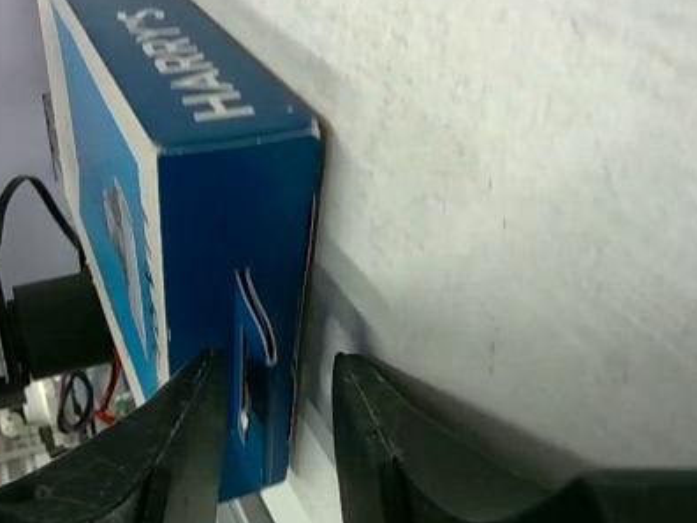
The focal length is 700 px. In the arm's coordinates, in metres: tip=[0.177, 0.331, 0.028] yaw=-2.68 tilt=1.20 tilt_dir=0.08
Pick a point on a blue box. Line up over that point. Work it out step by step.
Blue box: at (190, 155)
Where the gripper would land: (343, 337)
Gap right in the image ≈ -0.008 m
Gap up in the image ≈ 0.045 m
Image right, in the arm's axes = (cos(yaw), sin(yaw)) = (cos(-2.68), sin(-2.68)) = (-0.895, -0.445)
Image up, in the arm's axes = (-sin(yaw), cos(yaw)) = (0.445, -0.895)
Move = gap right × image right + gap up × image up = -0.008 × (-0.895, -0.445) + 0.045 × (0.445, -0.895) = (0.027, -0.037) m
New position = tip + move = (0.177, 0.331) + (0.027, -0.037) = (0.204, 0.294) m
Distance to move = √(0.027² + (-0.037)²) = 0.046 m
Lined up before moving (within 0.02 m)? 0.046 ≥ 0.02, so no
